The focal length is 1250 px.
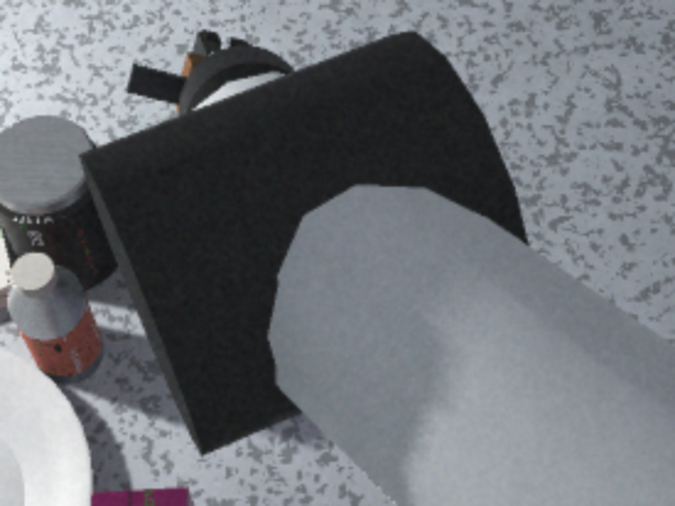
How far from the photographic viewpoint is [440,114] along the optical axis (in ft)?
1.134

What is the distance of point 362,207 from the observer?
331mm

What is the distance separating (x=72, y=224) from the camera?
922mm

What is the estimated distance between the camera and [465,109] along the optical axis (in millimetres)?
346

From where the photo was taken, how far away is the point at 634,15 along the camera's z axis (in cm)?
114.5
